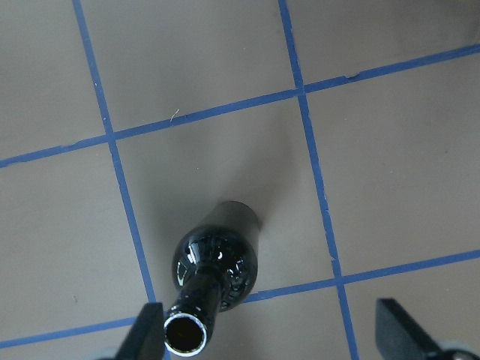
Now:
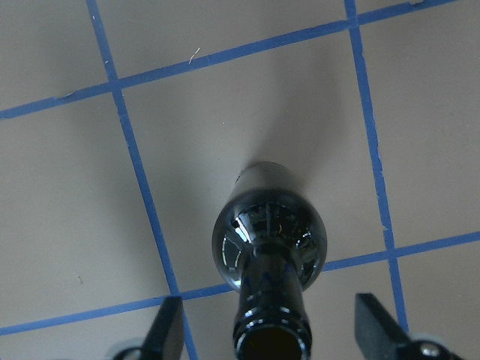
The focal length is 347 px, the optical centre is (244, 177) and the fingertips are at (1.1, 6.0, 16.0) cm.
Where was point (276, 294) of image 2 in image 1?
[197, 299]
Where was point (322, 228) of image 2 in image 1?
[253, 257]
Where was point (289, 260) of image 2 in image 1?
[219, 280]
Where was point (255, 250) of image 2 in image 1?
[196, 270]
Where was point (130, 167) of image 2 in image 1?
[121, 204]
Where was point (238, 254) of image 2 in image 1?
[184, 273]
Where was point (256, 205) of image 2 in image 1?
[205, 237]
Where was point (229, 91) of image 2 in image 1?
[202, 144]
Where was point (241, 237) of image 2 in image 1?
[190, 260]
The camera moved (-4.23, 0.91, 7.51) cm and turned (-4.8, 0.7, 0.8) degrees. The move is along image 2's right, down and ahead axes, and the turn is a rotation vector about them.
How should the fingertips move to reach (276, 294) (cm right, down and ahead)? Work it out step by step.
Match in image 1: (197, 299)
Lens distortion: small
Corrected for the turn = (197, 299) rotated by (4.8, -0.7, -0.8) degrees = (195, 268)
Disparity in x = 195 - 276 = -81 px
Pixels from centre = 195 - 244 = -49 px
Depth = (focal length × move right - pixels from centre × move ahead) / disparity = (347 × (-4.23) - (-49) × 7.51) / (-81) = (-1467.81 - (-367.99)) / (-81) = -1099.82 / (-81) = 13.6 cm
Right of the camera = (x - centre x) × depth / focal length = (276 - 244) × 13.6 / 347 = 1.3 cm
Down from the camera = (y - centre y) × depth / focal length = (294 - 177) × 13.6 / 347 = 4.6 cm
From the fingertips = (right, down, depth) - fingertips = (1.3, 4.6, 13.6) - (1.1, 6.0, 16.0) = (0.2, -1.4, -2.4) cm
Between the fingers? maybe
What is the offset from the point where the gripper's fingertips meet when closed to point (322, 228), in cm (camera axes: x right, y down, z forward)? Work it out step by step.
Match in image 1: (253, 257)
Lens distortion: small
Corrected for the turn = (253, 257) rotated by (4.8, -0.7, -0.8) degrees = (250, 227)
Disparity in x = 250 - 322 = -72 px
Pixels from centre = 250 - 244 = 6 px
Depth = (focal length × move right - pixels from centre × move ahead) / disparity = (347 × (-4.23) - 6 × 7.51) / (-72) = (-1467.81 - 45.06) / (-72) = -1512.87 / (-72) = 21.0 cm
Right of the camera = (x - centre x) × depth / focal length = (322 - 244) × 21.0 / 347 = 4.7 cm
Down from the camera = (y - centre y) × depth / focal length = (228 - 177) × 21.0 / 347 = 3.1 cm
From the fingertips = (right, down, depth) - fingertips = (4.7, 3.1, 21.0) - (1.1, 6.0, 16.0) = (3.6, -2.9, 5.0) cm
Between the fingers? no
